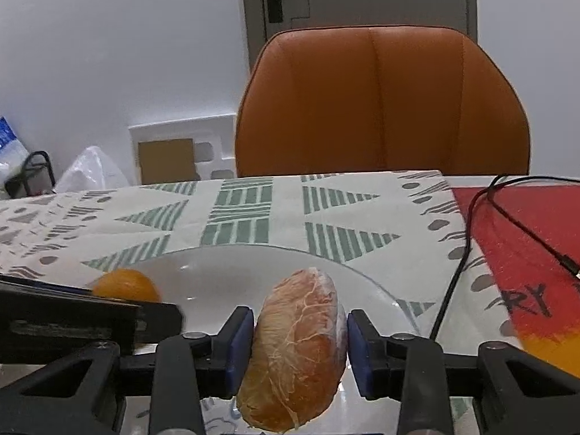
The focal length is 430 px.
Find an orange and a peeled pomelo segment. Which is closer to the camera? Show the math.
Orange: pixel (130, 285), depth ≈ 18.4 cm
Peeled pomelo segment: pixel (297, 360), depth ≈ 11.2 cm
Comparison: 11.2 < 18.4
Answer: peeled pomelo segment
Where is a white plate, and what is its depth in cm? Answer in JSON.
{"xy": [209, 282], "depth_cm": 24.9}
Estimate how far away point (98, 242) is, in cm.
35.0
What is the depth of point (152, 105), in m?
1.61
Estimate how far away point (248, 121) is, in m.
0.60
